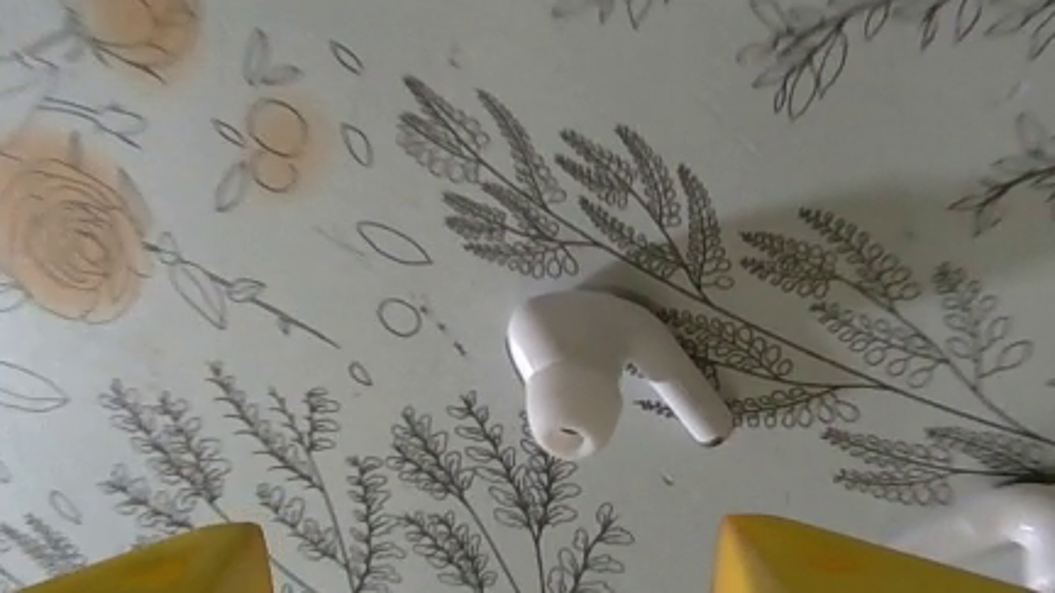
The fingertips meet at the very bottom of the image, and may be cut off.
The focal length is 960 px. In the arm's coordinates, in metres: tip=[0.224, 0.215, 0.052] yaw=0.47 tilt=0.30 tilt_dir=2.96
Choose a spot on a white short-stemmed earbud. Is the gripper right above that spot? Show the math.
White short-stemmed earbud: at (597, 369)
Where the gripper would land: (537, 444)
Offset right in the image ≈ 0.006 m
Offset up in the image ≈ 0.008 m
Image right, in the arm's axes = (cos(yaw), sin(yaw)) = (cos(0.47), sin(0.47)) = (0.892, 0.453)
Image up, in the arm's axes = (-sin(yaw), cos(yaw)) = (-0.453, 0.892)
Move = offset right * image right + offset up * image up = 0.006 * (0.892, 0.453) + 0.008 * (-0.453, 0.892) = (0.002, 0.010) m
Target = tip + move = (0.224, 0.215) + (0.002, 0.010) = (0.226, 0.225) m
Distance to move = sqrt(0.002^2 + 0.010^2) = 0.010 m
Lined up (within 0.02 m)? 0.010 < 0.02, so yes
